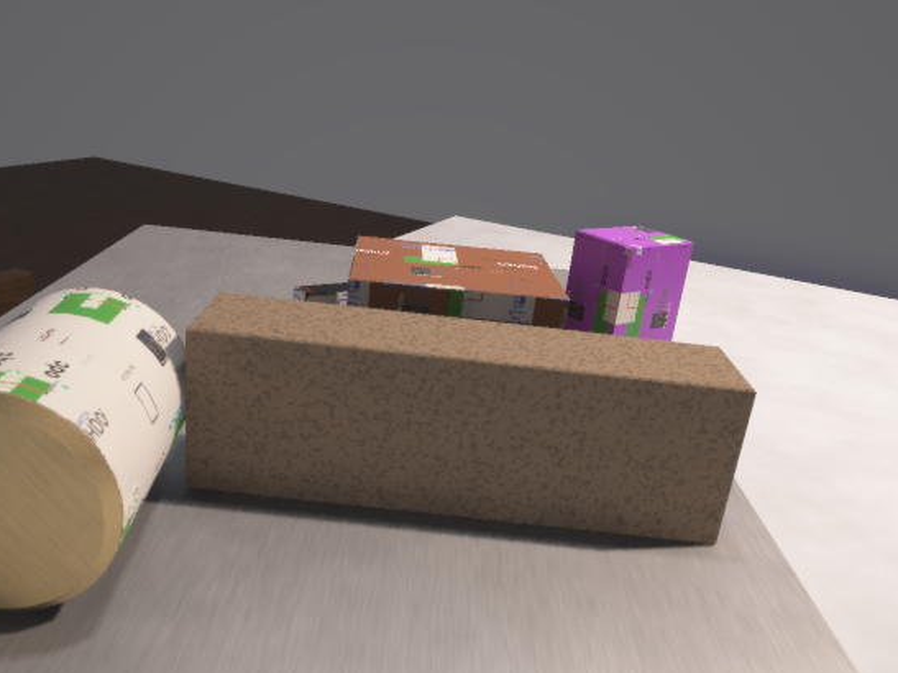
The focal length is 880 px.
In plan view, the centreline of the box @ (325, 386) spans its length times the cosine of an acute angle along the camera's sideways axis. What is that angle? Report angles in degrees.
1
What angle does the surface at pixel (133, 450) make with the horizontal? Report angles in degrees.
72
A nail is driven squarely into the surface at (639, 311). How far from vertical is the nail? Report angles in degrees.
90
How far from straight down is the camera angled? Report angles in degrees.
71
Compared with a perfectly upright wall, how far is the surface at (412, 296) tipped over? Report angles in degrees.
0
